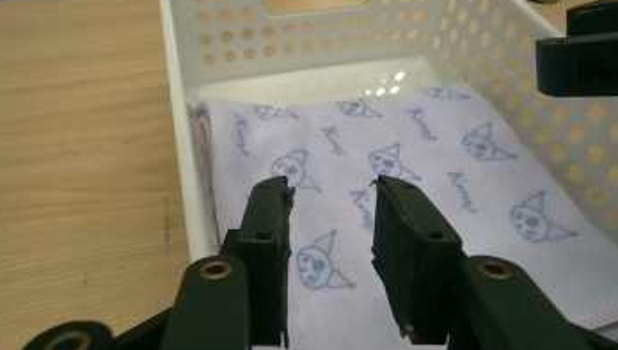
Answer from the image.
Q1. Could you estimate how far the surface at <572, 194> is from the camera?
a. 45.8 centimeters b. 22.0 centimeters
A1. b. 22.0 centimeters

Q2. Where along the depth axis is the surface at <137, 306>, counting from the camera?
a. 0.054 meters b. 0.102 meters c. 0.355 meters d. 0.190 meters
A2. d. 0.190 meters

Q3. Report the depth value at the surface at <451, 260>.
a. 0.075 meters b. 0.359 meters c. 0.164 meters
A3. a. 0.075 meters

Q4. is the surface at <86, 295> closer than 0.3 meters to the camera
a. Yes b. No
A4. a. Yes

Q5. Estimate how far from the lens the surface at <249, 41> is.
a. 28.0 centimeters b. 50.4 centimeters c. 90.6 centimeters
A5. a. 28.0 centimeters

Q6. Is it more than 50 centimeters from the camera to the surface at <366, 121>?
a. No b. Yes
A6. a. No

